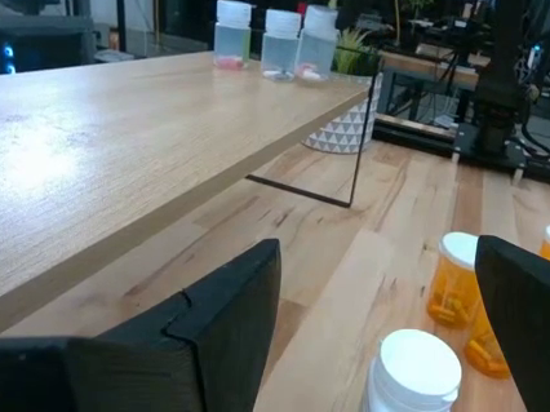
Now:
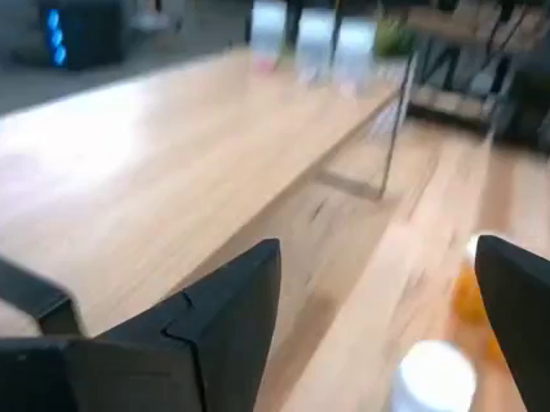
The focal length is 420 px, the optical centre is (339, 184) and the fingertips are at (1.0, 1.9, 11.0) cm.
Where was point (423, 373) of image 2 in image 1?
[404, 355]
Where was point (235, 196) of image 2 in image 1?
[191, 160]
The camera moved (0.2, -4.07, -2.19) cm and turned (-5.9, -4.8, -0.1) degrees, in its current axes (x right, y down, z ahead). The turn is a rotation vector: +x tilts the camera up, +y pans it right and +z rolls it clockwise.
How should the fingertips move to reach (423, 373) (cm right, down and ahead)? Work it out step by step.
Match in image 1: (404, 355)
Lens distortion: small
With the camera's turn undone = (404, 355) rotated by (5.9, 4.8, 0.1) degrees = (437, 309)
Disparity in y = 309 − 373 = -64 px
Pixels from centre = 309 − 184 = 125 px
Depth = (focal length × move down − pixels from centre × move ahead) ÷ disparity = (420 × (-4.07) − 125 × (-2.19)) ÷ (-64) = (-1709.4 − (-273.75)) ÷ (-64) = -1435.65 ÷ (-64) = 22.4 cm
Right of the camera = (x − centre x) × depth ÷ focal length = (423 − 339) × 22.4 ÷ 420 = 4.5 cm
Down from the camera = (y − centre y) × depth ÷ focal length = (373 − 184) × 22.4 ÷ 420 = 10.1 cm
From the fingertips = (right, down, depth) − fingertips = (4.5, 10.1, 22.4) − (1.0, 1.9, 11.0) = (3.5, 8.2, 11.4) cm
Between the fingers? no
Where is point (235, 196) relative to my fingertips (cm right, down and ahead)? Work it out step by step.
Match in image 1: (191, 160)
Lens distortion: small
With the camera's turn undone = (191, 160) rotated by (5.9, 4.8, 0.1) degrees = (228, 117)
Disparity in y = 117 − 196 = -79 px
Pixels from centre = 117 − 184 = -67 px
Depth = (focal length × move down − pixels from centre × move ahead) ÷ disparity = (420 × (-4.07) − (-67) × (-2.19)) ÷ (-79) = (-1709.4 − 146.73) ÷ (-79) = -1856.13 ÷ (-79) = 23.5 cm
Right of the camera = (x − centre x) × depth ÷ focal length = (235 − 339) × 23.5 ÷ 420 = -5.8 cm
Down from the camera = (y − centre y) × depth ÷ focal length = (196 − 184) × 23.5 ÷ 420 = 0.7 cm
From the fingertips = (right, down, depth) − fingertips = (-5.8, 0.7, 23.5) − (1.0, 1.9, 11.0) = (-6.8, -1.2, 12.5) cm
Between the fingers? no
